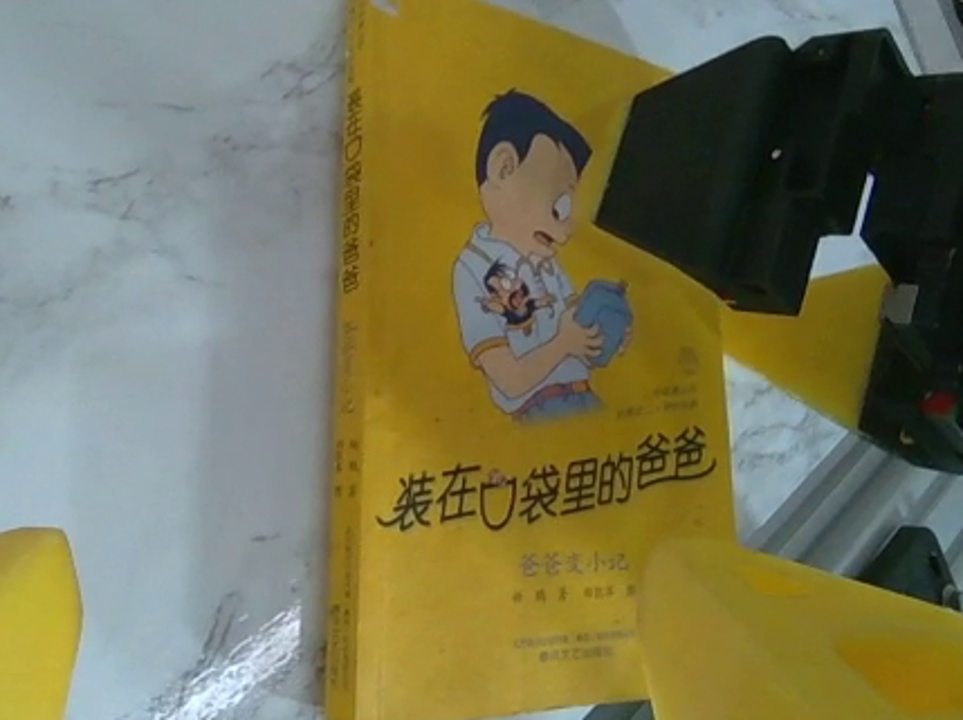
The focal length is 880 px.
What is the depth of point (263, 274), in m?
0.23
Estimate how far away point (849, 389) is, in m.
0.28
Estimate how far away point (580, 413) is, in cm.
26.7
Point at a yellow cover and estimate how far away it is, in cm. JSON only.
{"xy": [497, 532], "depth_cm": 24.5}
